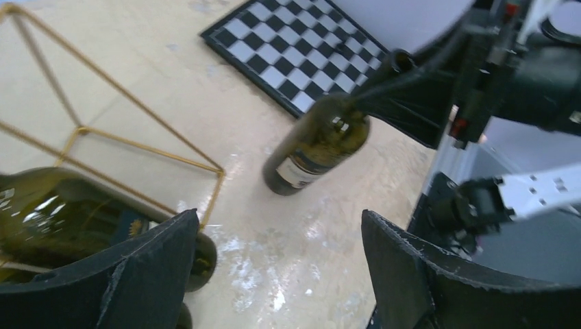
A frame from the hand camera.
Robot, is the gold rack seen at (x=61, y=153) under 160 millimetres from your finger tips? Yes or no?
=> no
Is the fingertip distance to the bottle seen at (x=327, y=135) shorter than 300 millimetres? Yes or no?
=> yes
